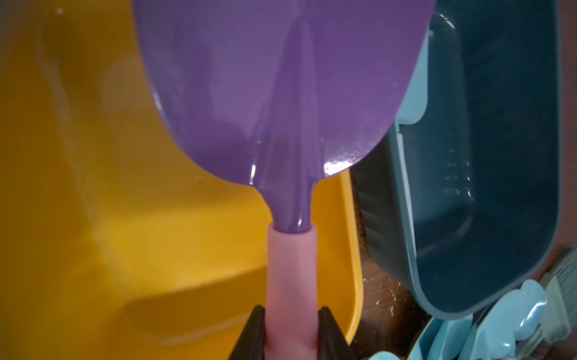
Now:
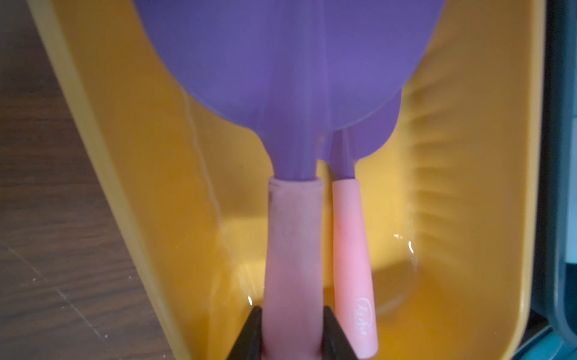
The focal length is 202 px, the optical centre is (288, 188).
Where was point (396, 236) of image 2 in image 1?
hidden
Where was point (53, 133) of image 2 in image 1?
out of view
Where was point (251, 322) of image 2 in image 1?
on the gripper
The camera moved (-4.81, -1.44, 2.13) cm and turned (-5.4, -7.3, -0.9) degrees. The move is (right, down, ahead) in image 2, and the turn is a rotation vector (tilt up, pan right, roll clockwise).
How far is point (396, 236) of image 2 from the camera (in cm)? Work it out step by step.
In image 1: hidden, so can't triangulate
Depth by eye: about 15.8 cm
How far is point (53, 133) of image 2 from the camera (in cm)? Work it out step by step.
In image 1: out of view, so can't triangulate
Depth by eye: about 11.3 cm
